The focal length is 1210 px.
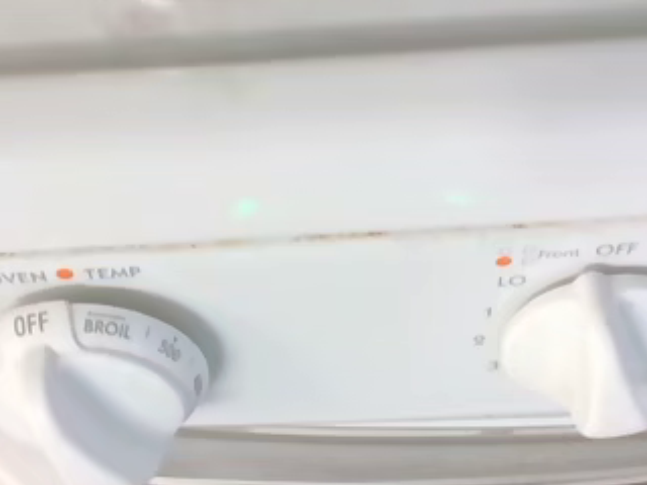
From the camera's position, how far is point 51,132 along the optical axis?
0.863 ft

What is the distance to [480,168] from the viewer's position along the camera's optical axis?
10.55 inches

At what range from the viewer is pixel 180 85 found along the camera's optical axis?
0.863ft

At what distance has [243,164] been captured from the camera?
266mm

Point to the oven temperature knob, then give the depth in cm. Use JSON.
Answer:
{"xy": [91, 372], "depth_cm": 28.8}

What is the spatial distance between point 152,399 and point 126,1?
0.096 meters

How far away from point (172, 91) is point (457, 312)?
3.74 inches

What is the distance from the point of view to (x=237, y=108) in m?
0.262

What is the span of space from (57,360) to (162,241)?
0.126 feet

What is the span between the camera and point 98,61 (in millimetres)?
273

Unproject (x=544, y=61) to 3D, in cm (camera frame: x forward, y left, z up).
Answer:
(26.5, -4.8, 3.9)

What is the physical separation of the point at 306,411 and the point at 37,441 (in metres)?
0.088

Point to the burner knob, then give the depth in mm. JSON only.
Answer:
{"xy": [607, 342], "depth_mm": 287}

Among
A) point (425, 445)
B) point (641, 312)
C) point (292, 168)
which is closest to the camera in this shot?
point (292, 168)

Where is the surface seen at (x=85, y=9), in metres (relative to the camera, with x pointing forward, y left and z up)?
(0.279, 0.054, 0.053)

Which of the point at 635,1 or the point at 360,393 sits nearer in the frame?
the point at 635,1

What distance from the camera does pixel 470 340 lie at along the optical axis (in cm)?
31.9

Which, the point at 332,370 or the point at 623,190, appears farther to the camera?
the point at 332,370

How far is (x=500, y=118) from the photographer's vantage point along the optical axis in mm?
264
